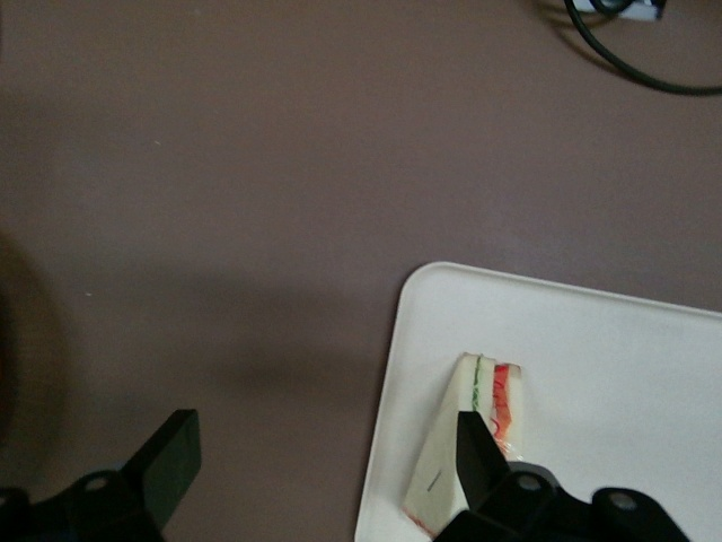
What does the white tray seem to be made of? Smooth plastic
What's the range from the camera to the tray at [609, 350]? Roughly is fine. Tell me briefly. It's 36 centimeters away.
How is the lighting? Dim and uneven
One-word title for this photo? Sandwich
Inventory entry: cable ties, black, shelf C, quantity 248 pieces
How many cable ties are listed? The entry lists 248 pieces.
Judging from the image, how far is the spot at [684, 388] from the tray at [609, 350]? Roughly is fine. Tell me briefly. approx 7 centimeters
